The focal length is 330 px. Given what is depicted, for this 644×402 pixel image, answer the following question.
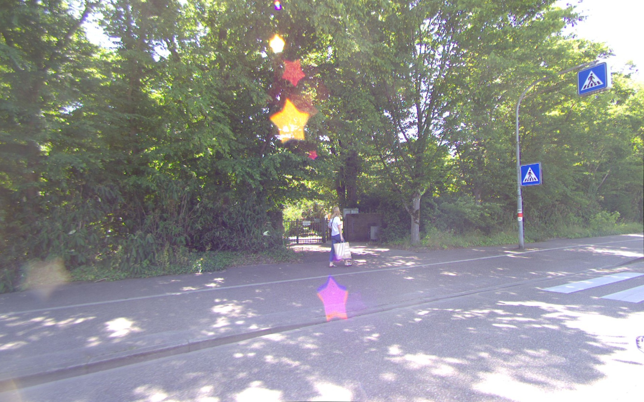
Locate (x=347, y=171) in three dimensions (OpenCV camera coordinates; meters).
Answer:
(1.58, -2.06, 22.32)

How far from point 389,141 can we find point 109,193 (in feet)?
34.1

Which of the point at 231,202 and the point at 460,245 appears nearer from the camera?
the point at 231,202

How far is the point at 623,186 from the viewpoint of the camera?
2573 centimetres

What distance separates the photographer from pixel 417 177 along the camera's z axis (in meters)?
13.3

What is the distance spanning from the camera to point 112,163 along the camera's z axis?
9145 mm

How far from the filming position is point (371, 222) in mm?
18776

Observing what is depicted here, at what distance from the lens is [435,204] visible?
15.6m

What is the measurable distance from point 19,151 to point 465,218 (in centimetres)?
1533

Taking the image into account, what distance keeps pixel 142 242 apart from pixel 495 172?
599 inches

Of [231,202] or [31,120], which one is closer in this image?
[31,120]

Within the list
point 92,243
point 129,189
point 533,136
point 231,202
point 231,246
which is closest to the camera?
point 92,243

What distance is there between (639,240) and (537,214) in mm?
4495

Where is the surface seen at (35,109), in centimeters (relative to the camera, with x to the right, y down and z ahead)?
(-646, -203, 740)

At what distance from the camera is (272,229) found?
1080cm

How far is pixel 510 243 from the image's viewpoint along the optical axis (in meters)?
13.2

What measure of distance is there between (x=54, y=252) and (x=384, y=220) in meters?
11.8

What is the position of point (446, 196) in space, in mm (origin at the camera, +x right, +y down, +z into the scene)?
(6364, -332, 17193)

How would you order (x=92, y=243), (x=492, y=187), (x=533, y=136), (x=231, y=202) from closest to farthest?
(x=92, y=243), (x=231, y=202), (x=492, y=187), (x=533, y=136)

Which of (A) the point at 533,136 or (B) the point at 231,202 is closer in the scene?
(B) the point at 231,202

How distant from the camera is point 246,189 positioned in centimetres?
1020

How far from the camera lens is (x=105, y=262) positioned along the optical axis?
24.3 ft

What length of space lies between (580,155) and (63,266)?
24.8 m
